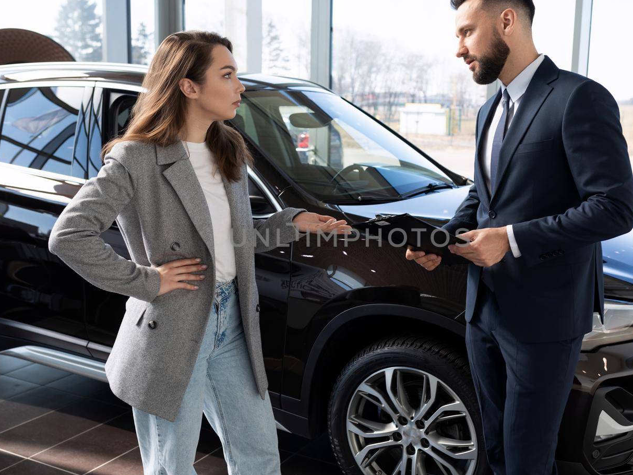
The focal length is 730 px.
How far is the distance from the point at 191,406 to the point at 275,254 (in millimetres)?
889

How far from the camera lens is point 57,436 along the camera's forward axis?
3354mm

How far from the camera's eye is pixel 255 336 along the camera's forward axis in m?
2.04

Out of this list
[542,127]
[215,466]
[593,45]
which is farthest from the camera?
[593,45]

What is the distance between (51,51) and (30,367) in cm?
225

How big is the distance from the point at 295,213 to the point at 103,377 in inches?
58.6

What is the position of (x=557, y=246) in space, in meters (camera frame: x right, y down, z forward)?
(0.60, 0.02, 1.79)

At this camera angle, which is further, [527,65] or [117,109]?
[117,109]

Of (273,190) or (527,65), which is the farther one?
(273,190)

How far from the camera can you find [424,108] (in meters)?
5.81

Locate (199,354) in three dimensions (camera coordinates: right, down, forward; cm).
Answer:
(-31, 31, 194)

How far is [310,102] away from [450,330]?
4.70 ft

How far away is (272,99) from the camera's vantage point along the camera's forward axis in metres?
3.22

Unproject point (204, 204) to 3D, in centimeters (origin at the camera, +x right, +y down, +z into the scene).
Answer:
(-29, -8, 191)

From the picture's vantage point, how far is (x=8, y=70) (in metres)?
3.63

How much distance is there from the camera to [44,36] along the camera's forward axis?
5201 mm

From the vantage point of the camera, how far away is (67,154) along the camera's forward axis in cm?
326

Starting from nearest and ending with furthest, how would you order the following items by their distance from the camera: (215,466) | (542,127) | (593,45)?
1. (542,127)
2. (215,466)
3. (593,45)

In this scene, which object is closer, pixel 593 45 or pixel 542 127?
pixel 542 127

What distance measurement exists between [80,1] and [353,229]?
6.11 metres

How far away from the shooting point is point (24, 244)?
131 inches

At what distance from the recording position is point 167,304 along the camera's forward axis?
6.16 feet

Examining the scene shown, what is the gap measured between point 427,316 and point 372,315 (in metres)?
0.21
